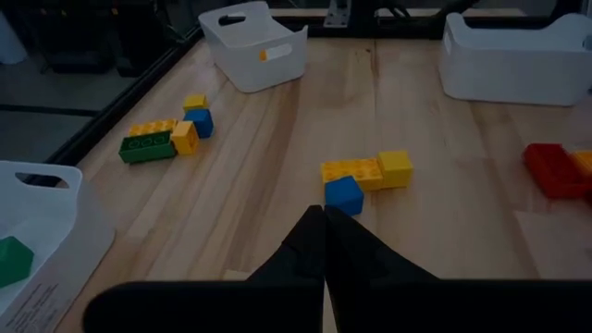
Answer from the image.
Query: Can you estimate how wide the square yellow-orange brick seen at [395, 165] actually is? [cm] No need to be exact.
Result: ~3 centimetres
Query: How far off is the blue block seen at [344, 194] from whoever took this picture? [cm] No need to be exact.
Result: ~29 centimetres
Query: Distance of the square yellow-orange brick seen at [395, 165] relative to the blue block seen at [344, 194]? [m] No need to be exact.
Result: ~0.07 metres
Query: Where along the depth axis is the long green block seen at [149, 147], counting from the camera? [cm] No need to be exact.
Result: ~37 centimetres
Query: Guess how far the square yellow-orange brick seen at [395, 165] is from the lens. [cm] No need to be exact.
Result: ~32 centimetres
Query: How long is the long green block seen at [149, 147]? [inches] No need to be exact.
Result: ~3 inches
